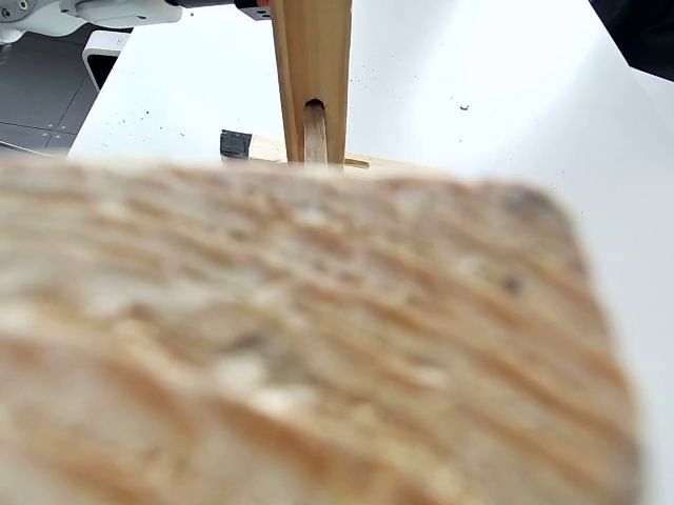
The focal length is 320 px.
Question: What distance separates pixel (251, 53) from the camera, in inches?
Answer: 15.1

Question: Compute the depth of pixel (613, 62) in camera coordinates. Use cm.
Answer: 53.6

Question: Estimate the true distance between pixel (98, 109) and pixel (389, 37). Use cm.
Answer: 37.8

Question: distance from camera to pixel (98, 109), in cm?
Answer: 30.8

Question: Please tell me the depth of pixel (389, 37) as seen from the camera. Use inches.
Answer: 17.6

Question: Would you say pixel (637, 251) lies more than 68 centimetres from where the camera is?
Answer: No.

